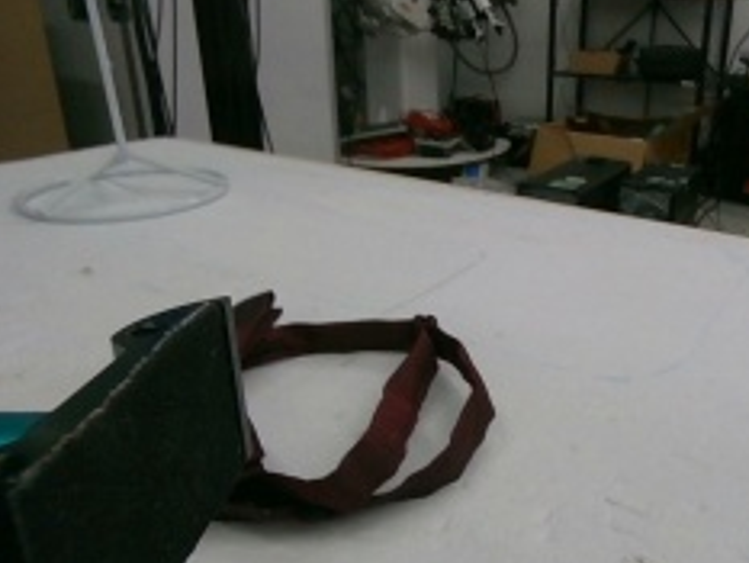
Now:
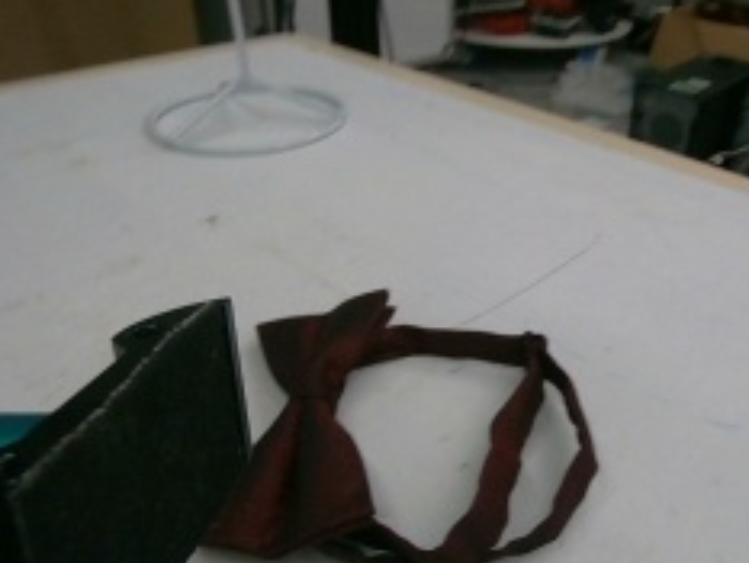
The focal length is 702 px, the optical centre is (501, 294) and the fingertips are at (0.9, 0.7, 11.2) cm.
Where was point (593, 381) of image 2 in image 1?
[486, 359]
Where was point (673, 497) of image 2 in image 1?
[572, 436]
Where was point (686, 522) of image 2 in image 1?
[587, 454]
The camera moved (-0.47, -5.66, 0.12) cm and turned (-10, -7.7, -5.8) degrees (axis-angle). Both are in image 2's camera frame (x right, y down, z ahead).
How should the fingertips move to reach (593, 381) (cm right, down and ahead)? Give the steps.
In image 1: (486, 359)
Lens distortion: small
Without the rotation = (486, 359) rotated by (10, 7.7, 5.8) degrees = (580, 239)
Shift in y = 239 − 381 = -142 px
Pixels from centre = 239 − 294 = -55 px
Depth = (focal length × move down − pixels from centre × move ahead) / shift = (702 × (-5.66) − (-55) × 0.12) / (-142) = (-3973.32 − (-6.6)) / (-142) = -3966.72 / (-142) = 27.9 cm
Right of the camera = (x − centre x) × depth / focal length = (593 − 501) × 27.9 / 702 = 3.7 cm
Down from the camera = (y − centre y) × depth / focal length = (381 − 294) × 27.9 / 702 = 3.5 cm
Offset = (right, down, depth) − fingertips = (3.7, 3.5, 27.9) − (0.9, 0.7, 11.2) = (2.8, 2.8, 16.7) cm
Between the fingers? no
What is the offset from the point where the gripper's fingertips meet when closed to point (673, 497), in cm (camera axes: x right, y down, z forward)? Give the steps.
In image 1: (572, 436)
Lens distortion: small
Without the rotation = (572, 436) rotated by (10, 7.7, 5.8) degrees = (658, 325)
Shift in y = 325 − 497 = -172 px
Pixels from centre = 325 − 294 = 31 px
Depth = (focal length × move down − pixels from centre × move ahead) / shift = (702 × (-5.66) − 31 × 0.12) / (-172) = (-3973.32 − 3.72) / (-172) = -3977.04 / (-172) = 23.1 cm
Right of the camera = (x − centre x) × depth / focal length = (673 − 501) × 23.1 / 702 = 5.7 cm
Down from the camera = (y − centre y) × depth / focal length = (497 − 294) × 23.1 / 702 = 6.7 cm
Offset = (right, down, depth) − fingertips = (5.7, 6.7, 23.1) − (0.9, 0.7, 11.2) = (4.8, 6.0, 11.9) cm
Between the fingers? no
